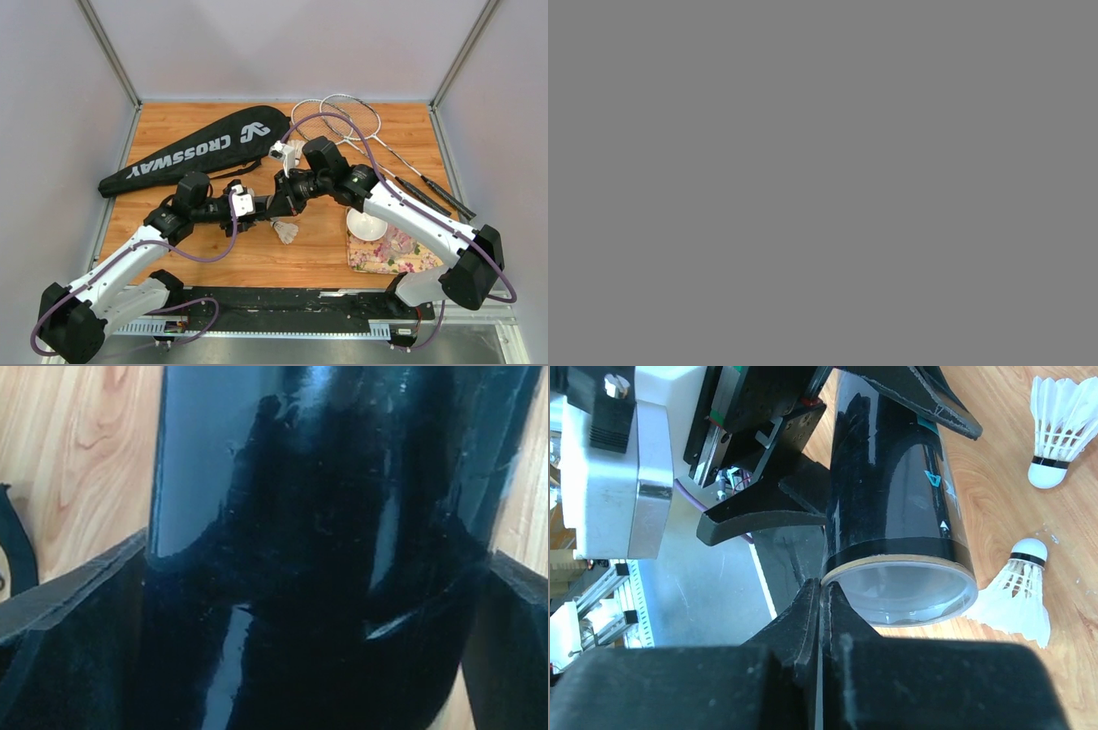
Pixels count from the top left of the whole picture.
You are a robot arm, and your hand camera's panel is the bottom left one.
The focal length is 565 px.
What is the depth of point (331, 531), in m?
0.080
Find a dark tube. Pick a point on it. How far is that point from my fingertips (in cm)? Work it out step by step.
Where the fingertips would meet: at (305, 542), depth ≈ 14.9 cm
Dark tube: at (334, 483), depth ≈ 7.8 cm
Ahead = object depth − fingertip depth = 7.8 − 14.9 = -7.1 cm
Right of the fingertips ≈ 0.5 cm
Down from the fingertips ≈ -1.6 cm
Straight-line distance = √(ahead² + right² + down²) = √((-7.1)² + 0.5² + (-1.6)²) = 7.3 cm
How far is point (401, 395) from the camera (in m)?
0.075
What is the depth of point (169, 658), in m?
0.097
